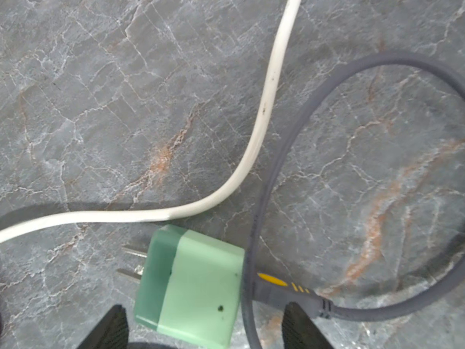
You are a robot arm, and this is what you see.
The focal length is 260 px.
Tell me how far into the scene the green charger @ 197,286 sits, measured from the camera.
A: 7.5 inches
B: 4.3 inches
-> B
